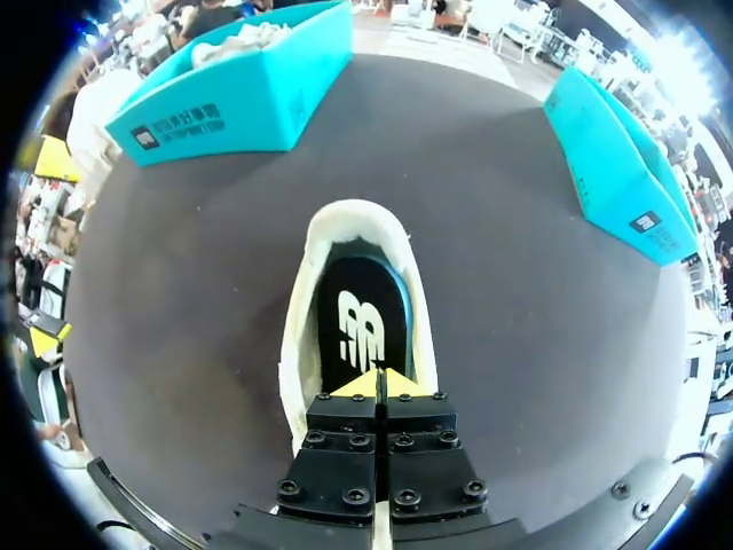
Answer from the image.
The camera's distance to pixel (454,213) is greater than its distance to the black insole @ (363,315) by 4 inches.
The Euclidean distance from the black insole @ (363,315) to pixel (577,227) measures 13 inches.
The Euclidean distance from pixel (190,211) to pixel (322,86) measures 10 inches.
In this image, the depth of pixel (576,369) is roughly 8 inches.
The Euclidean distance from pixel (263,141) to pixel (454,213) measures 9 inches.
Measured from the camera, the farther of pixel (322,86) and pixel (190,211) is pixel (322,86).
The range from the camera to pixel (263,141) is 9 inches.
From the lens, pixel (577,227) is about 10 inches away.
